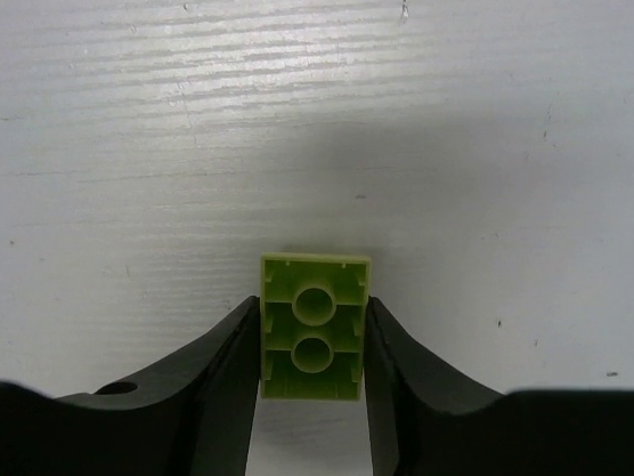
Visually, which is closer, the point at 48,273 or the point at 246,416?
the point at 246,416

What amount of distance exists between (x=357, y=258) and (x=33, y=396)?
0.340 ft

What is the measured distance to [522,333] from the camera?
0.16m

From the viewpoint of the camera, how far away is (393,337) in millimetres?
105

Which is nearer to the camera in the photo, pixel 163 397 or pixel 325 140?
pixel 163 397

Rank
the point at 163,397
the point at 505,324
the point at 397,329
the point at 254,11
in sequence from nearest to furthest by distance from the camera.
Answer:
the point at 163,397 < the point at 397,329 < the point at 254,11 < the point at 505,324

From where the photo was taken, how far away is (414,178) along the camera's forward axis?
14.6 cm

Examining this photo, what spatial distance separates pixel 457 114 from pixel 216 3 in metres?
0.08

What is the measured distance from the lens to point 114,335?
158 mm

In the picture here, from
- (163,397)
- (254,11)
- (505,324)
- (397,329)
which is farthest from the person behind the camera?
(505,324)

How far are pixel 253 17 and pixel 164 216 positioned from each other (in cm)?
6.7

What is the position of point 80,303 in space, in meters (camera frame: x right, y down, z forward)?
(-0.082, 0.023, 0.155)

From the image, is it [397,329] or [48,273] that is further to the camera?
[48,273]

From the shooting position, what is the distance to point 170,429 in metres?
0.06

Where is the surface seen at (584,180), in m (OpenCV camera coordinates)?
(0.090, -0.019, 0.147)

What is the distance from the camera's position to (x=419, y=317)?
15.8cm

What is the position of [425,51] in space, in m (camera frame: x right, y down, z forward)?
(0.033, -0.057, 0.137)

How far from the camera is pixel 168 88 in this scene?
139mm

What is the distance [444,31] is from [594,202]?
0.251 feet

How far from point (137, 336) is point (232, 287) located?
0.04 meters

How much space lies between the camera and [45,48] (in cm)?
13.6

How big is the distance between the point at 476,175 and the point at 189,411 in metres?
0.12

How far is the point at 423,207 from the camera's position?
0.487 feet
